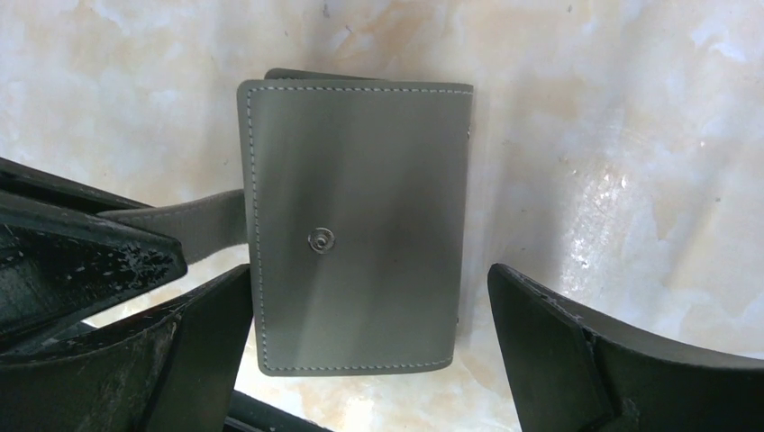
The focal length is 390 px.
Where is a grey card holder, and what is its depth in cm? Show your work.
Location: (354, 143)
Endpoints: (354, 78), (354, 373)
Span in the image = 373 − 78 = 295 px
Physical span ≈ 10.3 cm
Depth = focal length × physical span / span in the image = 390 × 10.3 / 295 = 13.6 cm
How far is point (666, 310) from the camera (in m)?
0.140
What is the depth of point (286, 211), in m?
0.129
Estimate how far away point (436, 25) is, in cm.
14.1
